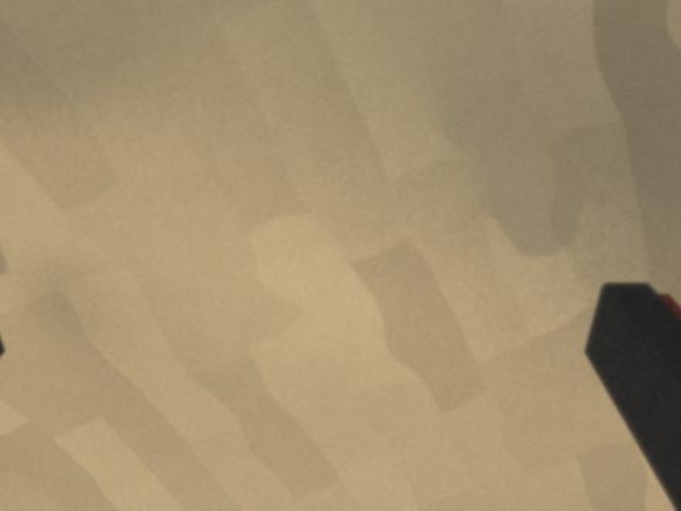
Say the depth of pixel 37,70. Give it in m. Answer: 0.089 metres
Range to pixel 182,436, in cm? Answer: 13.0 centimetres
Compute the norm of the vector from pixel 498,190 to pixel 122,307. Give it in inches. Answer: 3.1 inches
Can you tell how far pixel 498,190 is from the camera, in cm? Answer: 10.1 centimetres
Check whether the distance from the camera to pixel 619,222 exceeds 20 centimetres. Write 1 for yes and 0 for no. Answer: 0
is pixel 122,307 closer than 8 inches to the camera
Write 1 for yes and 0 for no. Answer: 1
